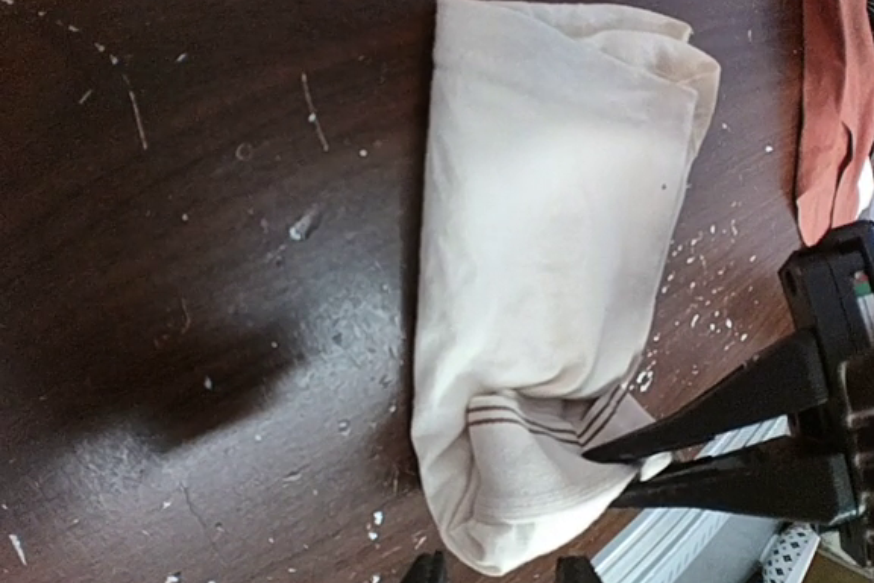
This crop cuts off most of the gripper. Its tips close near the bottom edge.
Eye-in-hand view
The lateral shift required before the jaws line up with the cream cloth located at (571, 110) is two centimetres to the right.
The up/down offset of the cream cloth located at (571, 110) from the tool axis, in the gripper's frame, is eight centimetres up.
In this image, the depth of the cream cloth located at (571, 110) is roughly thirteen centimetres.
